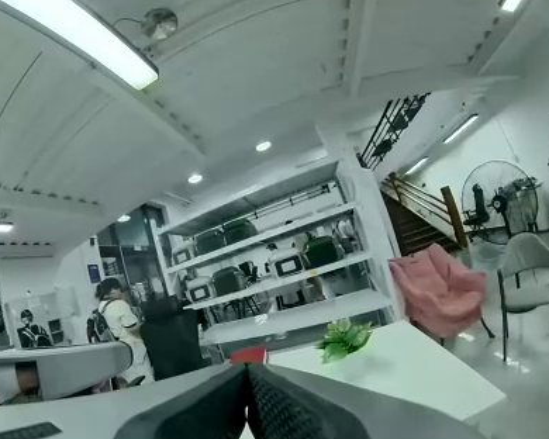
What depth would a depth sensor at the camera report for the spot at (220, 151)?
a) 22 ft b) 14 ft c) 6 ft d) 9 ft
d
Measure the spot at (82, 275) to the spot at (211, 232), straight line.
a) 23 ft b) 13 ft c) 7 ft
b
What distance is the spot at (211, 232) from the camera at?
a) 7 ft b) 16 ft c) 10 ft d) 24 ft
a
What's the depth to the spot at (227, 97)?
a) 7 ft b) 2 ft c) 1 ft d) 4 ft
a
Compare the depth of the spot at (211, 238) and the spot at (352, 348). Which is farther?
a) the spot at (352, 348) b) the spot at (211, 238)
b
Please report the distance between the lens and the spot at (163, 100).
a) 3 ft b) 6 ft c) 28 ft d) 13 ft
b
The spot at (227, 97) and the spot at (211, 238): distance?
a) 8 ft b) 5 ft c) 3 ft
b
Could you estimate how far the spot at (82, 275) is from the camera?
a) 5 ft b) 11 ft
b
